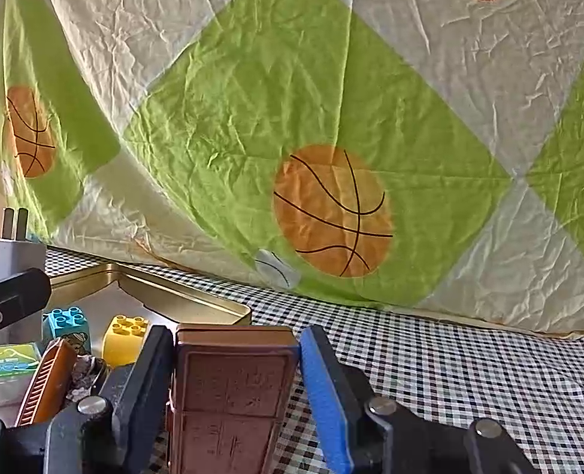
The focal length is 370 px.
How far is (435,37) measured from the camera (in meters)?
0.391

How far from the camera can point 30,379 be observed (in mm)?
196

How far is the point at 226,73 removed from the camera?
43.1cm

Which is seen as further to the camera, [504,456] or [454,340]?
[454,340]

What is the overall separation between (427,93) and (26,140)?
61.9 centimetres

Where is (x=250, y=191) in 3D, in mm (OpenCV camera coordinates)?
(-52, -57, 460)

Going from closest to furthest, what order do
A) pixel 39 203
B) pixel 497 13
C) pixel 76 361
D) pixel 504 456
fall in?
1. pixel 504 456
2. pixel 76 361
3. pixel 497 13
4. pixel 39 203

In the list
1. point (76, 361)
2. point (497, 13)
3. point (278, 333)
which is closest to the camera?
point (278, 333)

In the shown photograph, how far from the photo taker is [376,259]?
454 mm

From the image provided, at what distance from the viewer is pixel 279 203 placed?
45.8 cm

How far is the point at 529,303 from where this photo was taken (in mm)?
431

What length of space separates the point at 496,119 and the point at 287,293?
37.1cm

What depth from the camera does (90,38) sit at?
44.1 cm

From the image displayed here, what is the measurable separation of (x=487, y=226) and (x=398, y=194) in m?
0.128

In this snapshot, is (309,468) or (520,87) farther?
(520,87)

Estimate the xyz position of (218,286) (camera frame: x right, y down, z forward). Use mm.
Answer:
(-100, 69, 496)

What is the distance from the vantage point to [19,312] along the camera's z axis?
11.2 centimetres

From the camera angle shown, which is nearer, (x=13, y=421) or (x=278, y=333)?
(x=278, y=333)

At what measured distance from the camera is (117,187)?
50.9 centimetres

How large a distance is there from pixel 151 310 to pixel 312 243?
0.211 metres

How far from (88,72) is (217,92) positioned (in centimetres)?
22.4

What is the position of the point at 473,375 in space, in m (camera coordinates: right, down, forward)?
(0.202, 0.146, 0.345)

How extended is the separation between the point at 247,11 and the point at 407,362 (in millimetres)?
464
